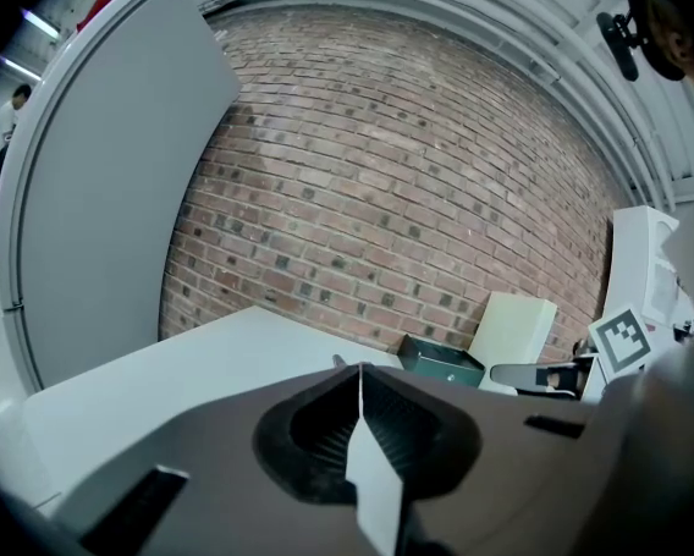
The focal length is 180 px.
Along the camera's viewing axis, point (352, 329) is 58.7 centimeters out.
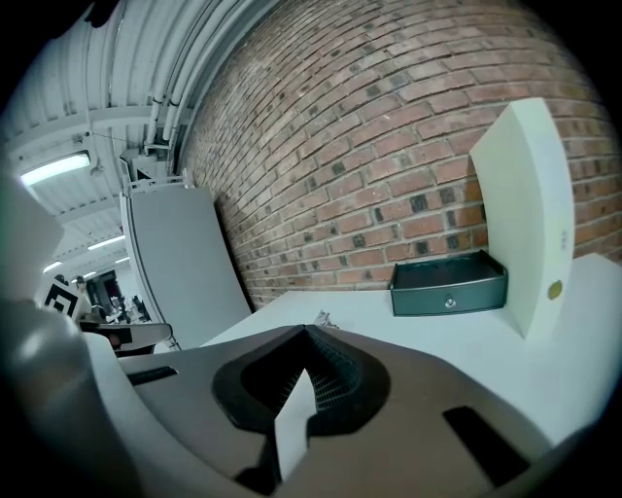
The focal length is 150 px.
Along the camera's viewing axis, point (300, 254) is 60.7 centimeters out.
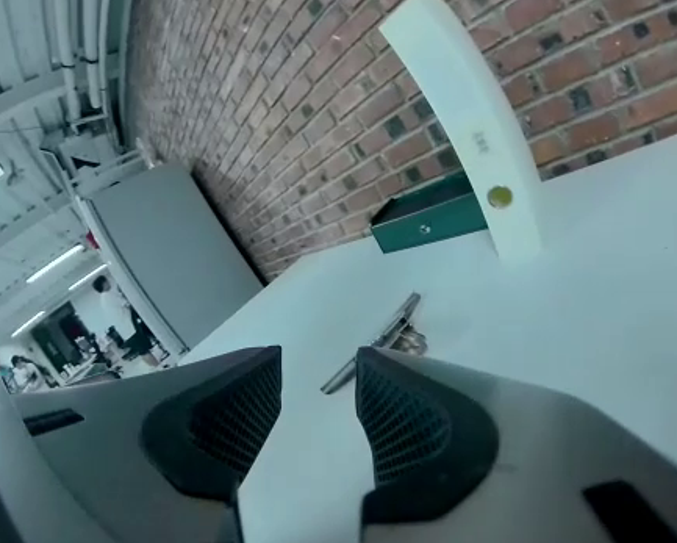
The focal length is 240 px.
Along the camera's viewing axis, point (385, 135) is 48.7 centimeters out.
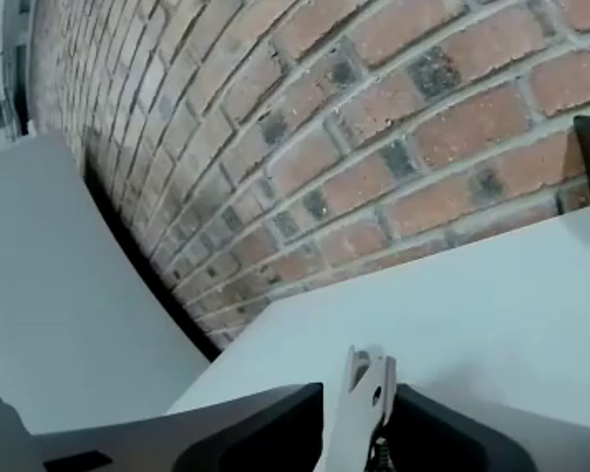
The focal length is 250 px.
Along the camera's viewing axis, point (547, 307) is 9.8 centimeters out.
